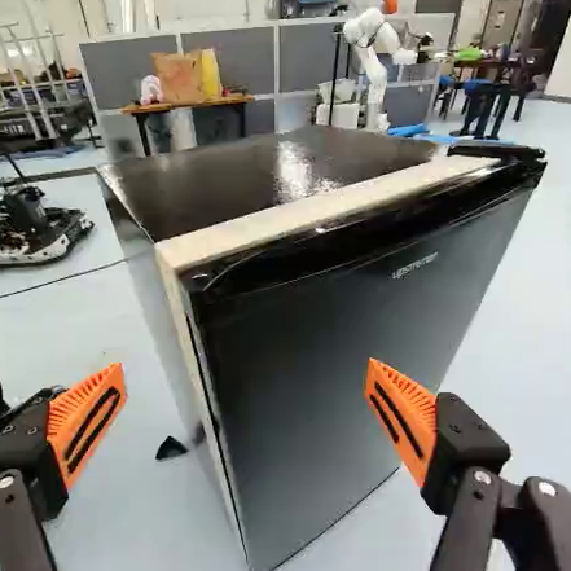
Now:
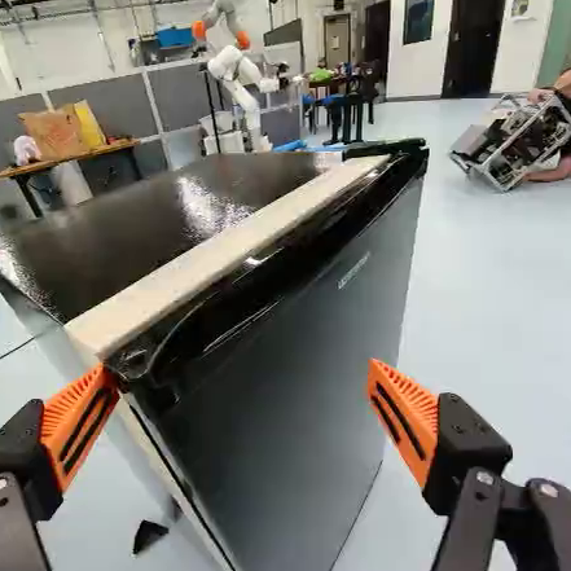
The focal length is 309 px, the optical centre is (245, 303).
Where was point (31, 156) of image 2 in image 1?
[154, 96]
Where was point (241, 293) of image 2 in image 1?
[301, 253]
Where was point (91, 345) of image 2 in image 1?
[170, 262]
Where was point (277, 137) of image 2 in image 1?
[398, 117]
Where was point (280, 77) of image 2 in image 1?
[420, 50]
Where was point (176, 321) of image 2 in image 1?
[237, 260]
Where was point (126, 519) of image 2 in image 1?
[156, 431]
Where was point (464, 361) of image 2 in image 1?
[527, 406]
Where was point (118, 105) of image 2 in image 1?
[242, 57]
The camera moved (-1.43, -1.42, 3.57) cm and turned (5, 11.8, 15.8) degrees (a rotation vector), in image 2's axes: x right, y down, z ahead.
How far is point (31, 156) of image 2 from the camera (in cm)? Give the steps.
Match in image 1: (154, 96)
Lens distortion: small
With the camera's turn undone = (154, 96) rotated by (-5, -11.8, -15.8) degrees = (33, 156)
Disparity in x = 33 − 31 = 2 px, too small to triangulate
Depth by eye ≈ 218.4 cm
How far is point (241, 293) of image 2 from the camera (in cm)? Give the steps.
Match in image 1: (301, 253)
Lens distortion: small
With the camera's turn undone = (301, 253) rotated by (-5, -11.8, -15.8) degrees = (226, 276)
Disparity in y = 276 − 293 = -17 px
Pixels from centre = 276 − 303 = -27 px
Depth = (focal length × move down − pixels from centre × move ahead) / disparity = (309 × (-1.42) − (-27) × 3.57) / (-17) = (-438.78 − (-96.39)) / (-17) = -342.39 / (-17) = 20.1 cm
